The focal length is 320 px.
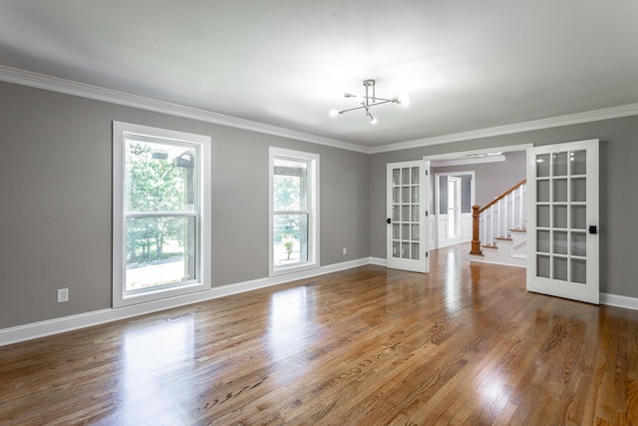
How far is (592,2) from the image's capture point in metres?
1.94

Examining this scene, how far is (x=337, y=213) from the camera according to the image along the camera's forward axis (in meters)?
6.21

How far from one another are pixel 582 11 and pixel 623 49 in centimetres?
88

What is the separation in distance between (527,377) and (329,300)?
2355 mm

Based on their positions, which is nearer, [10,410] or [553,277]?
[10,410]

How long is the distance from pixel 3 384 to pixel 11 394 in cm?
21

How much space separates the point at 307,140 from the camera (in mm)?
5613

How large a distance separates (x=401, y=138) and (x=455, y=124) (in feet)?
3.80

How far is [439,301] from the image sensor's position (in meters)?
4.25

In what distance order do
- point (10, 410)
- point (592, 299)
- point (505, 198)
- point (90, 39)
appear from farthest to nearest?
point (505, 198), point (592, 299), point (90, 39), point (10, 410)

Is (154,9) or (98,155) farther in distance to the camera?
(98,155)

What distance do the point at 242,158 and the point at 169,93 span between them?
1379 millimetres

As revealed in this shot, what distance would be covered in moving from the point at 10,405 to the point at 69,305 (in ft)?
4.53

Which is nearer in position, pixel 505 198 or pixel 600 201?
pixel 600 201

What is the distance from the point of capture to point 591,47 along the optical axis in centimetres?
248

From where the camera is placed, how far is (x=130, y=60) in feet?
9.00

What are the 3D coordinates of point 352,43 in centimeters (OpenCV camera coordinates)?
(25, -128, 242)

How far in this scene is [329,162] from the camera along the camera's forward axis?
6047 mm

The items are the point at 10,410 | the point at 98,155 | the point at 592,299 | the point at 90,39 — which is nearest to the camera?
the point at 10,410

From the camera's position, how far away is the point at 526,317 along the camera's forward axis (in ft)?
12.0

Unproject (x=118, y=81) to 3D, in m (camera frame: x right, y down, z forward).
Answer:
(-2.00, -1.31, 3.20)

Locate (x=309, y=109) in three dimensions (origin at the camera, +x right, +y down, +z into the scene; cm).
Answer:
(-12, -133, 412)

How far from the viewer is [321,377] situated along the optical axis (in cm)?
238
